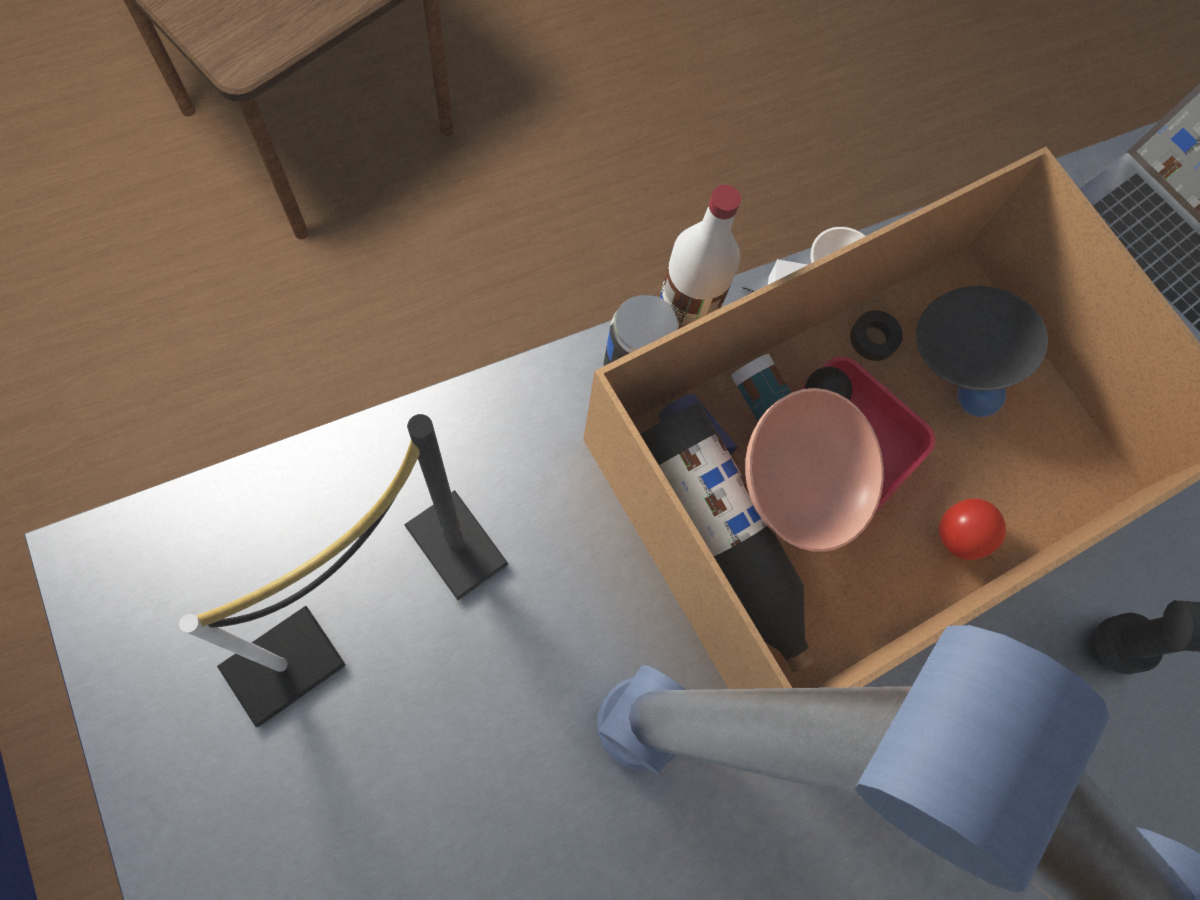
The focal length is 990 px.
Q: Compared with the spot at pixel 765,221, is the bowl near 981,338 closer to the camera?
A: Yes.
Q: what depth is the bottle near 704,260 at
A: 1.08m.
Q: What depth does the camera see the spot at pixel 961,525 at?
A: Around 1.16m.
